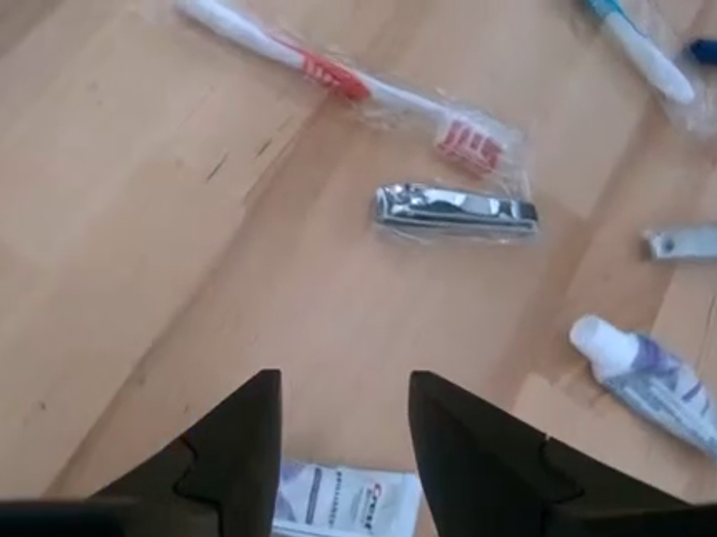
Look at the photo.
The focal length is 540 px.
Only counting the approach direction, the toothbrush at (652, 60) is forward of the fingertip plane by 20.9 centimetres.
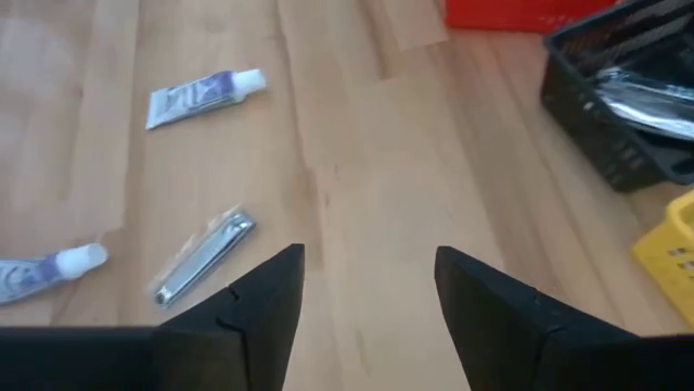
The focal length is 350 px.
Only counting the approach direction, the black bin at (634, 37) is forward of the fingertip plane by 17.3 centimetres.
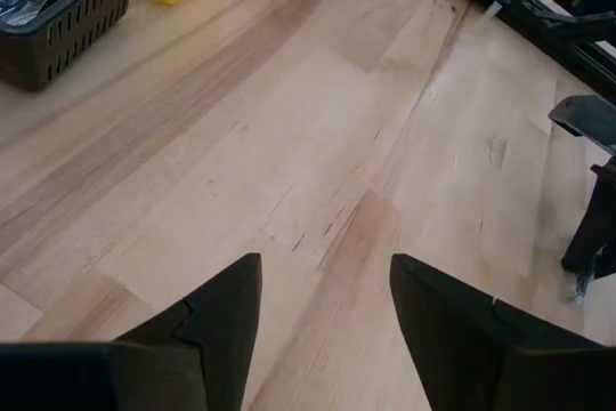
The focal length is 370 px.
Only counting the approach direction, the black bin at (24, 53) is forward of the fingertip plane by 7.3 centimetres.
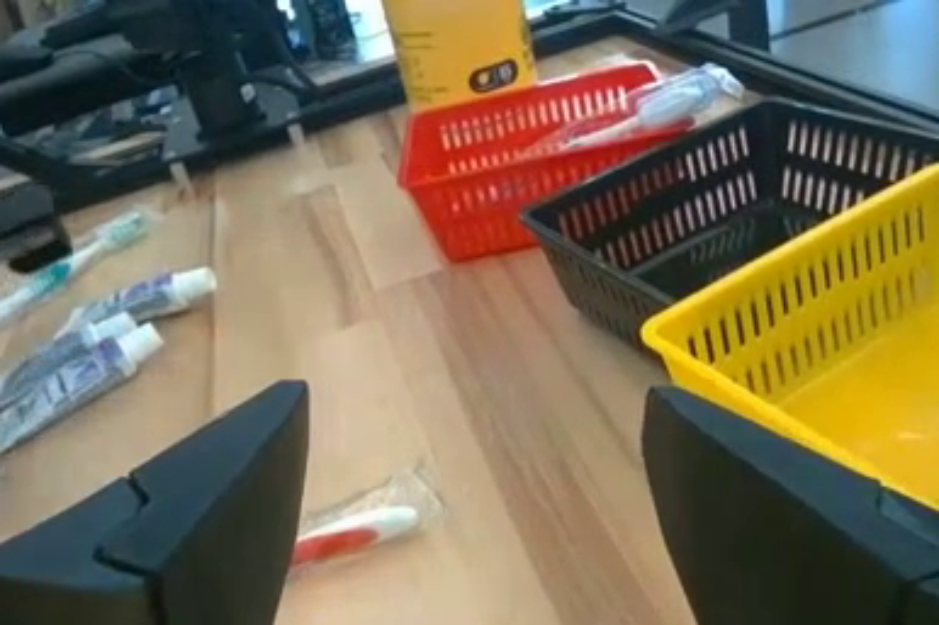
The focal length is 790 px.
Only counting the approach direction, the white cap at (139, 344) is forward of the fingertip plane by 28.7 centimetres.
